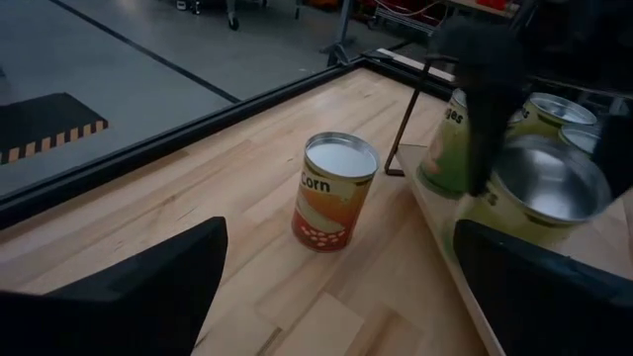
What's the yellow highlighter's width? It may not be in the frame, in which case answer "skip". skip
